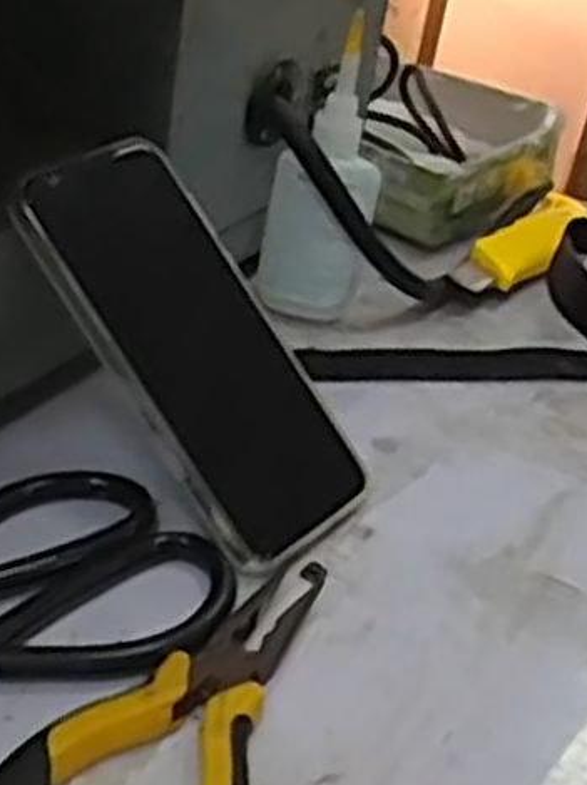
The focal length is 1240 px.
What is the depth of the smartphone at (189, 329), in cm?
45.4
